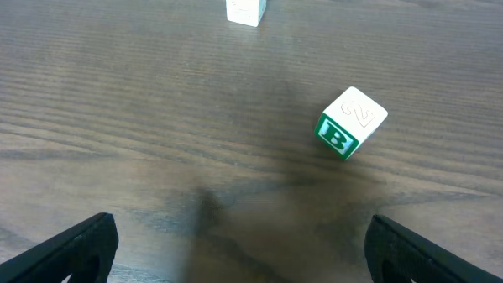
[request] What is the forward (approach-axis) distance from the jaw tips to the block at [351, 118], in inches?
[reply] 3.4 inches
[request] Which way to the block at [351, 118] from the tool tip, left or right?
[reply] right
